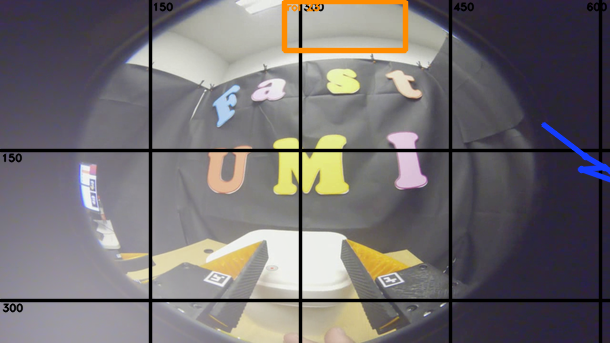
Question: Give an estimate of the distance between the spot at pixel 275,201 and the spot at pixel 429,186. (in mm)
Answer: Roughly 765 mm.

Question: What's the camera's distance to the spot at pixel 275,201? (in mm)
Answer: Roughly 729 mm.

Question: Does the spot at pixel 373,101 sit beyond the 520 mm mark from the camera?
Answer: Yes.

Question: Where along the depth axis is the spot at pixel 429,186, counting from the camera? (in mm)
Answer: Roughly 541 mm.

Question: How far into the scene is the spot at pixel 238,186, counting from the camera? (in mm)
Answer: Roughly 771 mm.

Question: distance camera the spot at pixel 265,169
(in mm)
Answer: Roughly 757 mm.

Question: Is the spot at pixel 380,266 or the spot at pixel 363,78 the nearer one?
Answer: The spot at pixel 380,266.

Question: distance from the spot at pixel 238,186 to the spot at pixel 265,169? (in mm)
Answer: Roughly 191 mm.

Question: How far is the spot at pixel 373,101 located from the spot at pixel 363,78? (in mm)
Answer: Roughly 202 mm.

